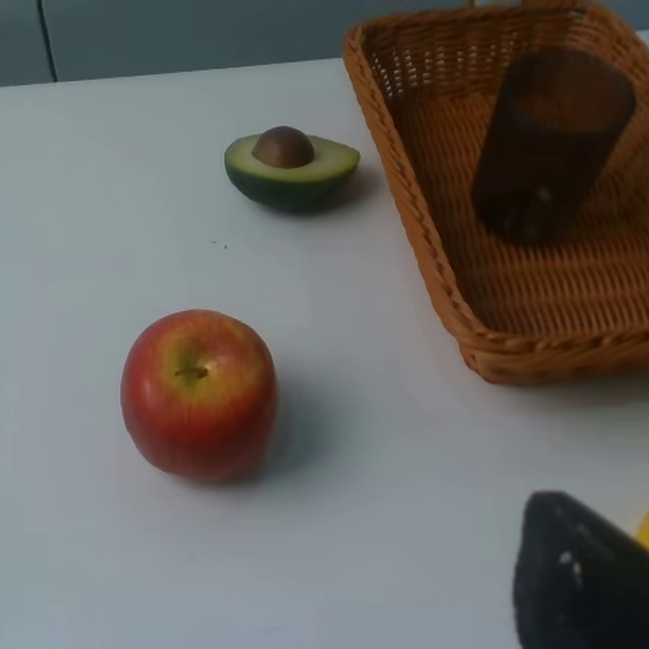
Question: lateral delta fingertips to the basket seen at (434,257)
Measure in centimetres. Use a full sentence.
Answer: The side-to-side move that centers the gripper on the basket seen at (434,257) is 10.6 centimetres to the right.

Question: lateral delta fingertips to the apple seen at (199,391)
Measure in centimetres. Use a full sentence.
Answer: The side-to-side move that centers the gripper on the apple seen at (199,391) is 1.5 centimetres to the left.

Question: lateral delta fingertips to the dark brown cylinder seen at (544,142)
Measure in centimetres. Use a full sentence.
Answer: The side-to-side move that centers the gripper on the dark brown cylinder seen at (544,142) is 16.4 centimetres to the right.

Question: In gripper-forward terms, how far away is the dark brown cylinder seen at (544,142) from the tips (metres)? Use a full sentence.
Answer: The gripper's remaining advance to be level with the dark brown cylinder seen at (544,142) is 0.333 metres.

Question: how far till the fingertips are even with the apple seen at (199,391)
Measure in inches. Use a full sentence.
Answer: Moving straight along its axis, the tool tip reaches the level of the apple seen at (199,391) after 9.2 inches.

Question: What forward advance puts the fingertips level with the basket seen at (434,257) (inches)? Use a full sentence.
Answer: In the pointing direction, the distance still to close between the jaws and the basket seen at (434,257) is 12.0 inches.

